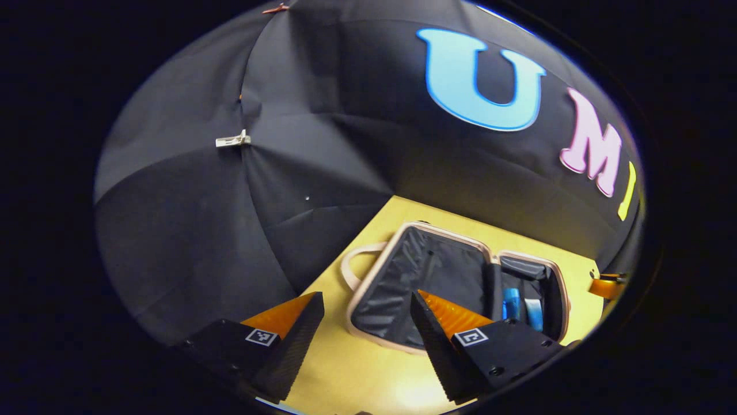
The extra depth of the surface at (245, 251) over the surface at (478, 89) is 16.2 cm.
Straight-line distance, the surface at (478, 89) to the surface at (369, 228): 49.4 cm.
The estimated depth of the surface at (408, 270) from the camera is 33.0 cm.
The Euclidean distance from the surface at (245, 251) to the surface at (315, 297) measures 43.4 cm.
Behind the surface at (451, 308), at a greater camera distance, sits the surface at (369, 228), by 40.8 cm.
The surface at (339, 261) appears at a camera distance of 38.0 cm.
